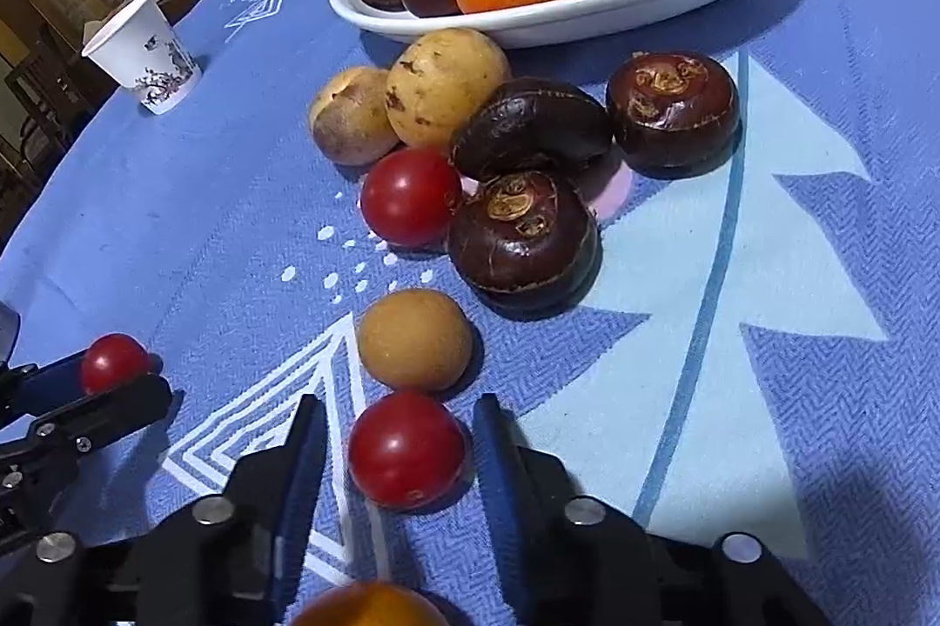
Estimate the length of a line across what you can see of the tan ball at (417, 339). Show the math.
Physical size ≈ 3.1 cm
Endpoints: (355, 329), (477, 350)
Size in pixels = √((477 − 355)² + (350 − 329)²) = 124 px
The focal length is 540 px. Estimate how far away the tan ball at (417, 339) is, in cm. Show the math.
Distance = focal length × physical size / size in pixels = 540 × 3.1 / 124 = 13.5 cm
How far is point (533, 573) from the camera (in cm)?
6.8
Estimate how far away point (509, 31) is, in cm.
16.8
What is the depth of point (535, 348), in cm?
13.5
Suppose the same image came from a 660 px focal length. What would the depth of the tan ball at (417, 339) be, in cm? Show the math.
Distance = focal length × physical size / size in pixels = 660 × 3.1 / 124 = 16.5 cm
